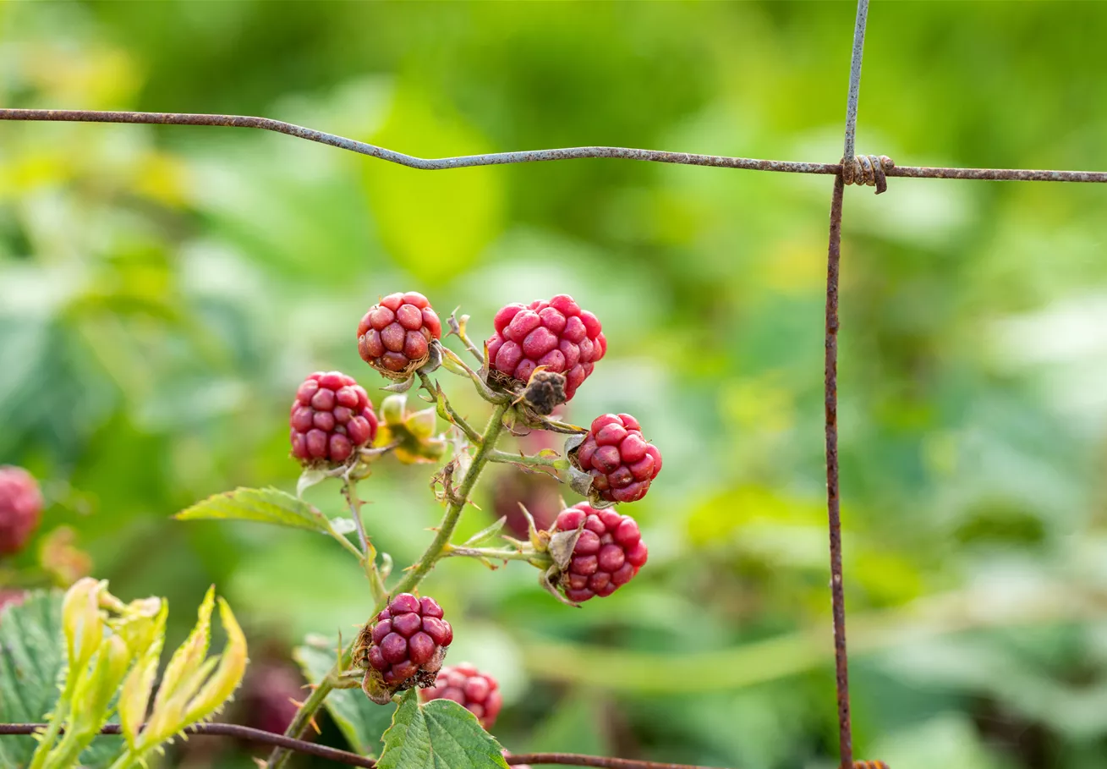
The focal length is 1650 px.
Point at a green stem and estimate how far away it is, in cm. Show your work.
Position in the image: (457, 503)
Edges: (408, 592), (506, 403)
Span in the image = √((506 − 408)² + (592 − 403)²) = 213 px
Real span ≈ 2.7 cm
Distance = focal length × real span ÷ span in the image = 1650 × 2.7 ÷ 213 = 20.9 cm
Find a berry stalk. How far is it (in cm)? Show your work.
Position in the image: (364, 542)
Edges: (347, 479), (380, 601)
Span in the image = √((380 − 347)² + (601 − 479)²) = 126 px
Real span ≈ 1.6 cm
Distance = focal length × real span ÷ span in the image = 1650 × 1.6 ÷ 126 = 21.0 cm
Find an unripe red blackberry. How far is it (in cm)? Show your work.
Position in the image: (545, 342)
Edges: (488, 342), (606, 340)
Span in the image = √((606 − 488)² + (342 − 340)²) = 118 px
Real span ≈ 1.5 cm
Distance = focal length × real span ÷ span in the image = 1650 × 1.5 ÷ 118 = 21.0 cm
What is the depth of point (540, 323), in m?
0.206
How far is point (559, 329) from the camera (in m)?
0.207
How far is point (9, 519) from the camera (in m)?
0.282
